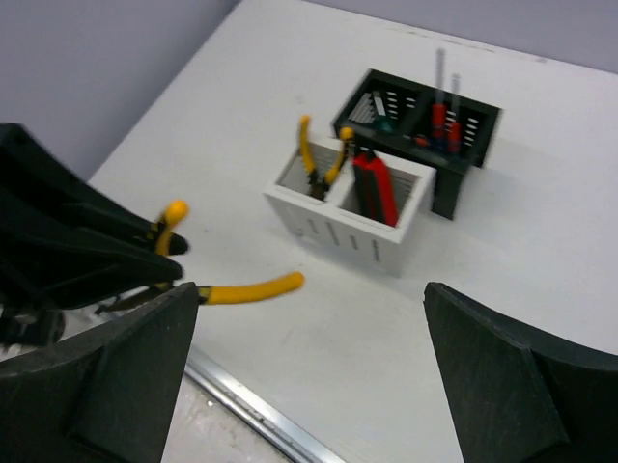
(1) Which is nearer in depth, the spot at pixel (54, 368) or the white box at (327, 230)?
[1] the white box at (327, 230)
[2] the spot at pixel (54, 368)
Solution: [2]
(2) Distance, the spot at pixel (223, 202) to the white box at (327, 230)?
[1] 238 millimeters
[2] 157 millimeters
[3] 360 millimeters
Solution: [1]
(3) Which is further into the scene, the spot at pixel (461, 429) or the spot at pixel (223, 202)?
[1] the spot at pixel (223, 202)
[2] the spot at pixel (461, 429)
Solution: [1]
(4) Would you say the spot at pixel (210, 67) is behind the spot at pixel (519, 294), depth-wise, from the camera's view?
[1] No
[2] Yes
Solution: [2]
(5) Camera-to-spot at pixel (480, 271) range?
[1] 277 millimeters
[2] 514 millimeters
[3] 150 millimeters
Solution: [2]
